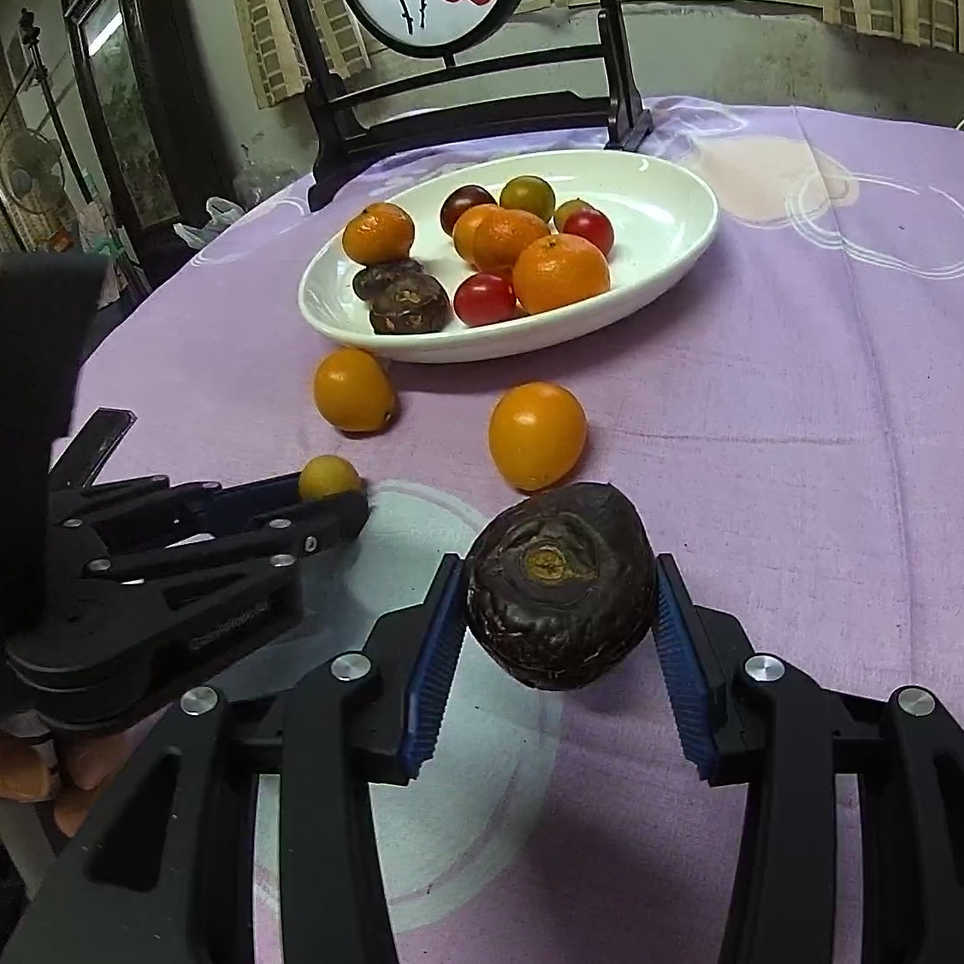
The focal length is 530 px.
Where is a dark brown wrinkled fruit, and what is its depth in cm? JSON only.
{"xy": [562, 584], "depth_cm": 10.6}
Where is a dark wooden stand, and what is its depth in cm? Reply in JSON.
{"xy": [475, 121], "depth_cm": 46.9}
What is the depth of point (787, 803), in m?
0.048
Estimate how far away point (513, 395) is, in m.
0.193
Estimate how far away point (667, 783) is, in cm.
12.0
